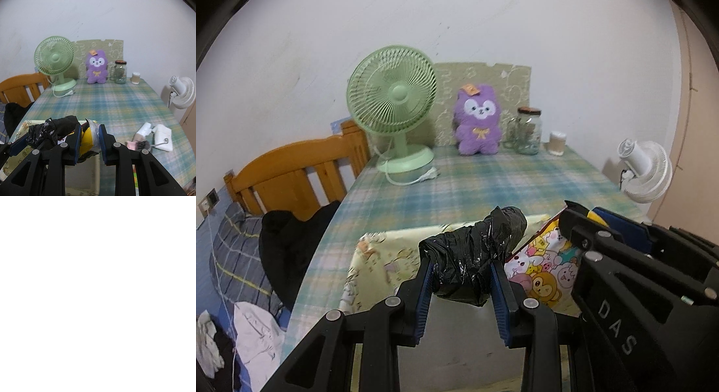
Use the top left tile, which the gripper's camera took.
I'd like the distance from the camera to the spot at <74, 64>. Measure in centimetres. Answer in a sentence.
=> The z-distance from the camera to the spot at <74, 64> is 61.9 cm.
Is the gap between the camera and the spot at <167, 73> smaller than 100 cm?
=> Yep
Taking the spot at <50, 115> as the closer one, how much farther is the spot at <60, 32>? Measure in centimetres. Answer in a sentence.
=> The spot at <60, 32> is more remote from the camera than the spot at <50, 115> by 12.8 cm.
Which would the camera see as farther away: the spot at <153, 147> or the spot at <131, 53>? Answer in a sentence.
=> Of the spot at <153, 147> and the spot at <131, 53>, the one with the larger depth is the spot at <131, 53>.
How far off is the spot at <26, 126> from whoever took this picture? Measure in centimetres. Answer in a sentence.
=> The spot at <26, 126> has a depth from the camera of 18.8 cm.
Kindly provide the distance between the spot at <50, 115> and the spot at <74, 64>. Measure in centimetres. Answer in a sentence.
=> The distance of the spot at <50, 115> from the spot at <74, 64> is about 41.3 cm.
